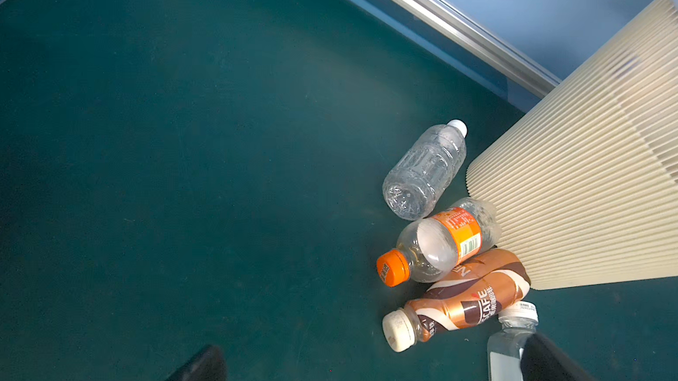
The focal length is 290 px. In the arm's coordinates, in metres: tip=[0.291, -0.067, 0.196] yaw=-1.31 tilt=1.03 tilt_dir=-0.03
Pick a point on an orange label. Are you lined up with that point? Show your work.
Orange label: pixel (459, 221)
Spot straight below the gripper: (267, 353)
Gap right in the picture ≈ 0.169 m
Gap up in the picture ≈ 0.111 m
Picture right, in the arm's axes = (cos(yaw), sin(yaw)) = (cos(-1.31), sin(-1.31)) = (0.258, -0.966)
Picture up, in the arm's axes = (-sin(yaw), cos(yaw)) = (0.966, 0.258)
Move = gap right × picture right + gap up × picture up = 0.169 × (0.258, -0.966) + 0.111 × (0.966, 0.258) = (0.151, -0.135) m
Goal = tip + move = (0.291, -0.067) + (0.151, -0.135) = (0.442, -0.202) m
Length of the move = √(0.151² + (-0.135)²) = 0.203 m
Lined up (within 0.02 m)? 0.203 ≥ 0.02, so no
